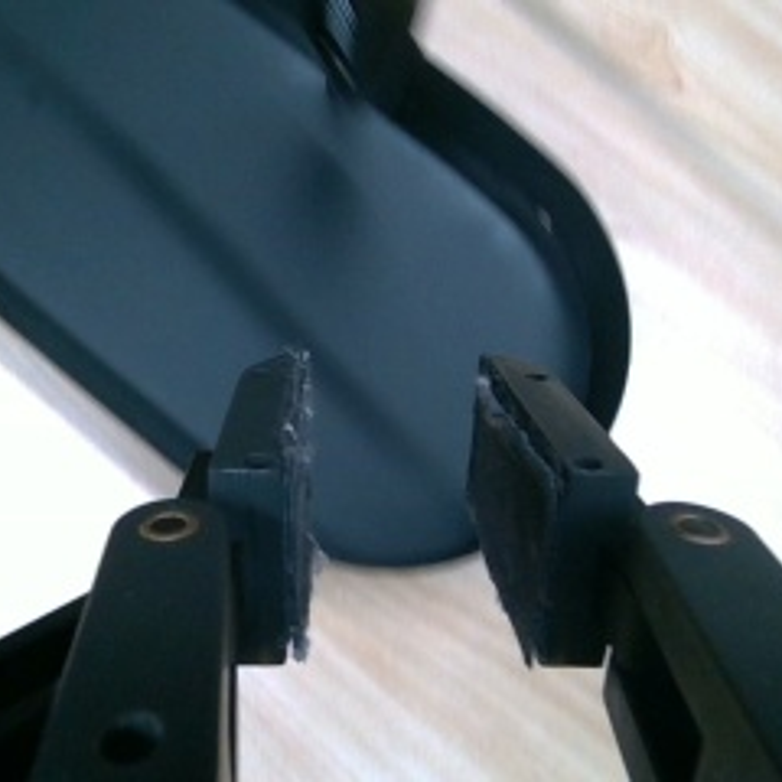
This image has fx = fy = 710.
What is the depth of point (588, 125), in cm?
26.6
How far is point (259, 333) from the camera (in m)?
0.246
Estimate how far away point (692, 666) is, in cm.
5.9
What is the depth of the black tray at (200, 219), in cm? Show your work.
Actual size ≈ 14.1 cm
Edge pixels: (79, 379), (325, 75)
Size in pixels = √((325 - 79)² + (379 - 75)²) = 391 px
Depth = focal length · actual size / size in pixels = 710 · 14.1 / 391 = 25.6 cm
